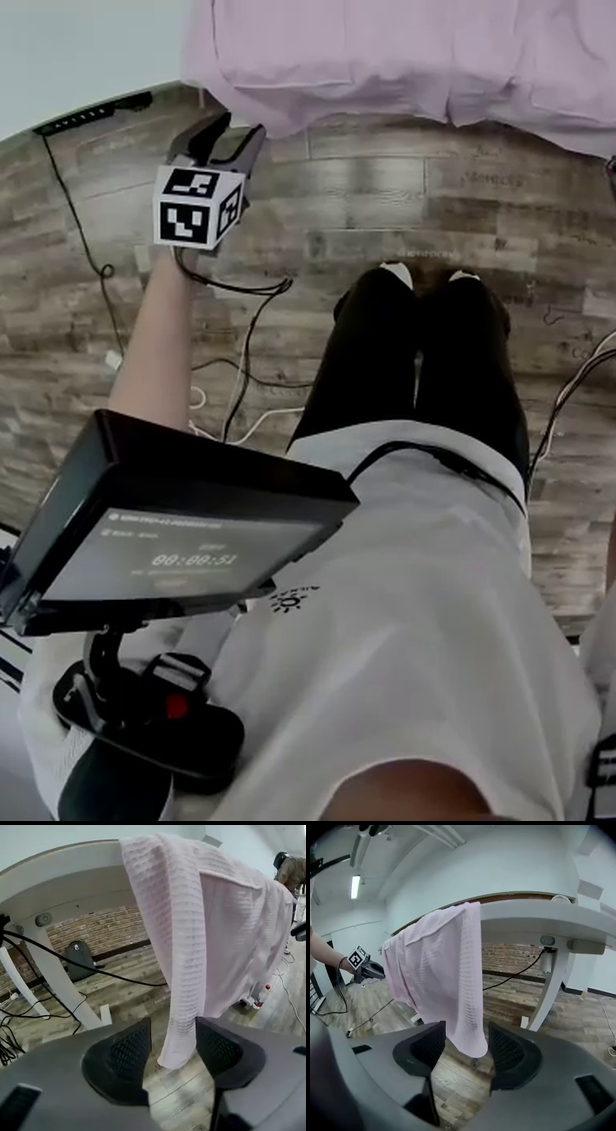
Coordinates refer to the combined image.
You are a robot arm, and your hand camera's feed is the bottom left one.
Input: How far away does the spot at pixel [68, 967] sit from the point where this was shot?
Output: around 3.9 feet
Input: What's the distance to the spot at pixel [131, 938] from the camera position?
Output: around 5.2 feet
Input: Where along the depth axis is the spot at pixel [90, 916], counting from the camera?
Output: around 4.0 feet
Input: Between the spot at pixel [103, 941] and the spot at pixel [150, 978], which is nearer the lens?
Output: the spot at pixel [150, 978]
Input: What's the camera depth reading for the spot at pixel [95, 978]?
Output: around 4.2 feet
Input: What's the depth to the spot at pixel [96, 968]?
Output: around 4.7 feet
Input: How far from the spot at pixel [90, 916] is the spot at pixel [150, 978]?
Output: around 3.4 feet
